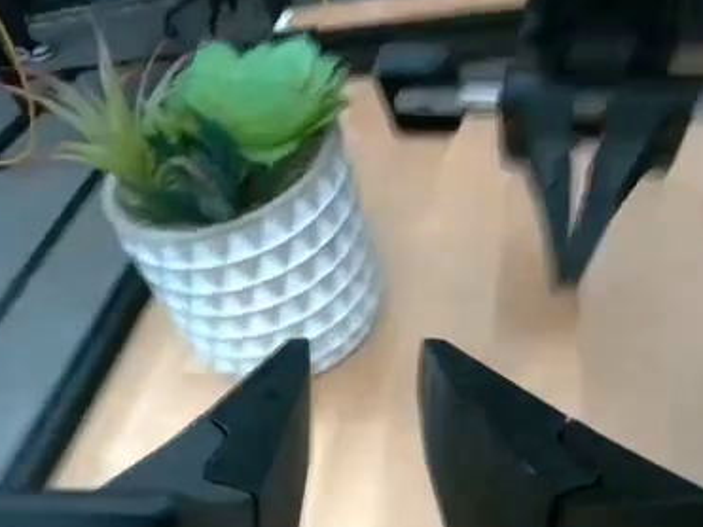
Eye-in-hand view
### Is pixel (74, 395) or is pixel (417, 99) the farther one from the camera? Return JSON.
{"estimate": "pixel (74, 395)"}

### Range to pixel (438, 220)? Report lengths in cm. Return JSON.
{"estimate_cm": 42.2}

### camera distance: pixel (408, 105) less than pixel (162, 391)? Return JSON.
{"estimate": true}

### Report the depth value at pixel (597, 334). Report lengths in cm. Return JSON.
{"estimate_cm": 33.5}

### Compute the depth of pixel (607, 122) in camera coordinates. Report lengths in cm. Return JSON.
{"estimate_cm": 24.4}

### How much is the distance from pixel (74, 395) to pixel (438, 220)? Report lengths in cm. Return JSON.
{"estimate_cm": 25.9}

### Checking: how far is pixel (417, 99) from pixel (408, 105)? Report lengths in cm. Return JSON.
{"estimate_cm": 0.5}

